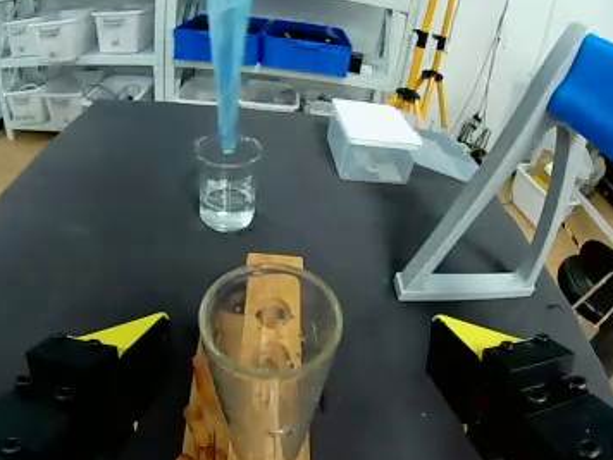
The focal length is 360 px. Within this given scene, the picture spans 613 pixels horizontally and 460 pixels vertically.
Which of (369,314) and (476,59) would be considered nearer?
(369,314)

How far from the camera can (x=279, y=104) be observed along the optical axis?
1945mm

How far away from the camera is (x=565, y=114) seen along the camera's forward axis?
18.8cm

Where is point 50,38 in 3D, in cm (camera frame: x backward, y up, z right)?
(-130.2, 92.2, -129.9)

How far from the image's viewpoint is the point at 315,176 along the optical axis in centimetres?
47.4

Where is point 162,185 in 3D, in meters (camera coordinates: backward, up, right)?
(-0.411, 0.051, -0.173)

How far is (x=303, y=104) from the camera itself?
6.425ft

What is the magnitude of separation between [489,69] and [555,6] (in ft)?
2.556

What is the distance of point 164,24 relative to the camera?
1440 mm

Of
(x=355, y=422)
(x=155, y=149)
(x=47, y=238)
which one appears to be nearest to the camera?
(x=355, y=422)

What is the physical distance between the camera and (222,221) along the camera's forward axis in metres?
0.358

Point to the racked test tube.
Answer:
(271, 367)

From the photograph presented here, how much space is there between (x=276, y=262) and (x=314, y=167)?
0.927 ft

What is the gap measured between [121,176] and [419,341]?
38.5 centimetres

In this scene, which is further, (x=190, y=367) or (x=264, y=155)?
(x=264, y=155)

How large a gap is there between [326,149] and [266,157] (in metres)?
0.099

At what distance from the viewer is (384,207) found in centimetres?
44.2

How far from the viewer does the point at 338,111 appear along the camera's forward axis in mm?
491
